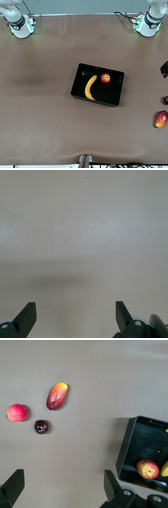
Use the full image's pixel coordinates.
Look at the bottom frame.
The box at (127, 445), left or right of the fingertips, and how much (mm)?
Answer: 205 millimetres right.
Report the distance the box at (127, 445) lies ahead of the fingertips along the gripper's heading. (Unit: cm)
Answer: Roughly 31.7 centimetres.
